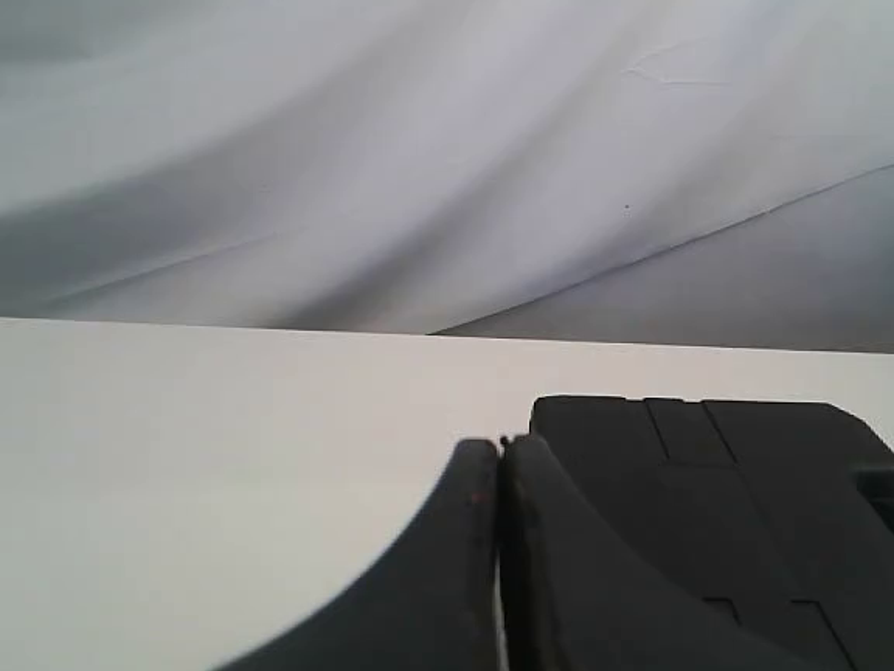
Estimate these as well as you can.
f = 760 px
Operator: Operator question: how far should I jog the arm left/right and up/down to center on the case at [745, 525]? Reply in plain English.
Robot: Translate 4.6 inches right and 5.8 inches down.
Operator: Along the gripper's axis, how far is the case at [745, 525] ahead of the jaws? Reply in plain English.
Robot: 8.2 inches from the fingertips.
